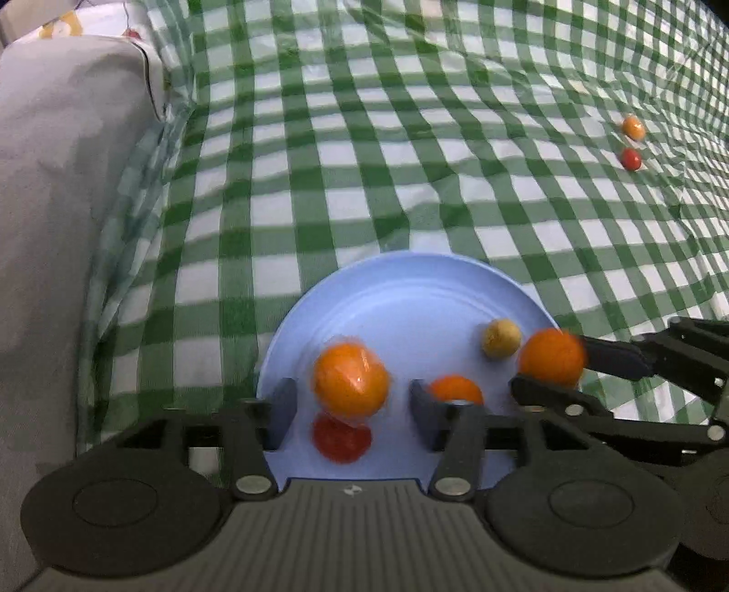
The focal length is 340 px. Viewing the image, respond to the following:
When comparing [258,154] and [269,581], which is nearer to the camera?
[269,581]

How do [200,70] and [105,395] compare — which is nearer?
[105,395]

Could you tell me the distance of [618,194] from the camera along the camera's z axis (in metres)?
0.285

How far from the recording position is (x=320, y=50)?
13.52 inches

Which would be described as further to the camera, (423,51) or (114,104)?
(423,51)

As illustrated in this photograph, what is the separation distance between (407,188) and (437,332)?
5.18 inches

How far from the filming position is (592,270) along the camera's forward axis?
241mm

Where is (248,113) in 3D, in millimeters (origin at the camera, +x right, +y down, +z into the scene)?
(-118, -211, 322)

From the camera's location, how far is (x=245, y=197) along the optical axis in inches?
10.11

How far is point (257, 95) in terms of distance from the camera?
1.110 ft

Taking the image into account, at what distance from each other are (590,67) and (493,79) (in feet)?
0.835

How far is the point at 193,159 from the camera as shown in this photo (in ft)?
0.954

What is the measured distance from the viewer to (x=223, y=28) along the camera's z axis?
0.298m

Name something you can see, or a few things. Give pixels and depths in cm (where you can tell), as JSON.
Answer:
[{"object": "red tomato", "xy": [631, 159]}, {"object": "small orange fruit", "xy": [634, 128]}, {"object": "grey cushion", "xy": [59, 182]}, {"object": "plastic-wrapped orange", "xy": [351, 380], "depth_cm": 12.6}, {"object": "light blue plate", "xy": [410, 301], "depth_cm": 21.7}]

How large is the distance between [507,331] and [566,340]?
53 mm

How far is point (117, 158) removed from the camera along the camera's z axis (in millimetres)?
226

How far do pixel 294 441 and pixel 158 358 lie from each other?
0.340ft

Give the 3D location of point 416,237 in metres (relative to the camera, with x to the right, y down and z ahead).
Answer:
(0.047, -0.049, 0.250)
